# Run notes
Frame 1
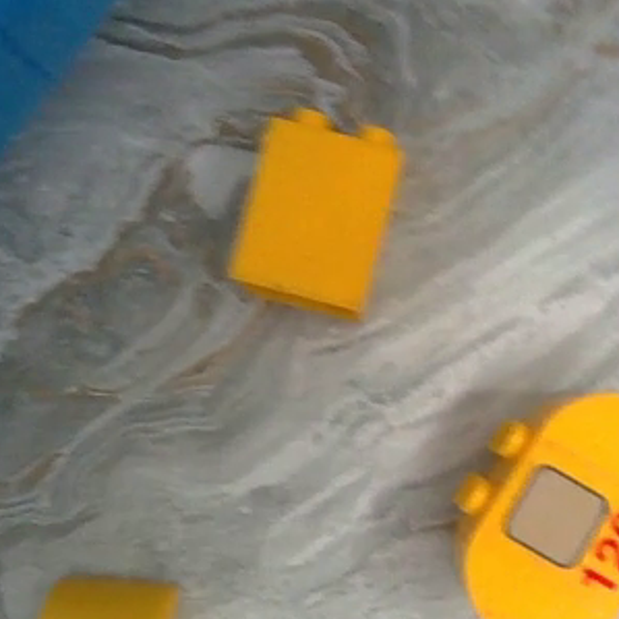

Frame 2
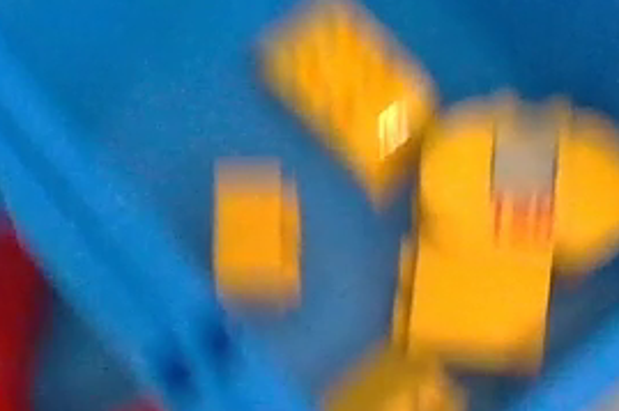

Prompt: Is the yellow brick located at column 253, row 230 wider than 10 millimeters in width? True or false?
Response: true

